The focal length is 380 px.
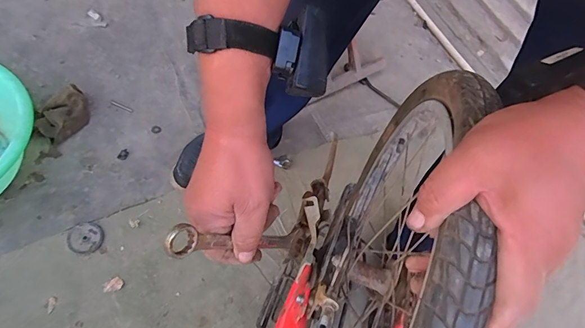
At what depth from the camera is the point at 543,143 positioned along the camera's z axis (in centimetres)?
21.1

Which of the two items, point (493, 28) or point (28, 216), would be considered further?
point (493, 28)

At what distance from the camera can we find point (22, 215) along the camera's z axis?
69.6cm

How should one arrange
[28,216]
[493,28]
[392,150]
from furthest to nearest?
[493,28] → [28,216] → [392,150]

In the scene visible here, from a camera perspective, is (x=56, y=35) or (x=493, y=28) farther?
(x=493, y=28)

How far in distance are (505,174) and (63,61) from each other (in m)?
0.983

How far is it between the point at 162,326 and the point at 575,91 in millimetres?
659

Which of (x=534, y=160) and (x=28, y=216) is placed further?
(x=28, y=216)

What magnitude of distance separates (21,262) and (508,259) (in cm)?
74.1

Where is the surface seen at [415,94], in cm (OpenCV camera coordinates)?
(15.3, -8.7, 47.6)

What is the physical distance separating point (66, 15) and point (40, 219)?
56.9 centimetres

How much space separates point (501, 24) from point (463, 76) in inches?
43.90

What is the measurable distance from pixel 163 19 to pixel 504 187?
1.046 meters

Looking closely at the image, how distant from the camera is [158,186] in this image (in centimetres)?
78.5

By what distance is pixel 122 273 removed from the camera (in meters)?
0.686

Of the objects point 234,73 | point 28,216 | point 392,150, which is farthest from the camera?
point 28,216

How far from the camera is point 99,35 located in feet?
3.208

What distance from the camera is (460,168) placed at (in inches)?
8.83

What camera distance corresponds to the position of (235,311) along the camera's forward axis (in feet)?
2.280

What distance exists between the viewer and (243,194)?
0.304 metres

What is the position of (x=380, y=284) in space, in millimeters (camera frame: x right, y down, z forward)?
(100, 136, 435)

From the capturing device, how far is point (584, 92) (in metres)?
0.221

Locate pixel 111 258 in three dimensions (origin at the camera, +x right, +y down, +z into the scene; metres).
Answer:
(-0.325, 0.170, 0.692)
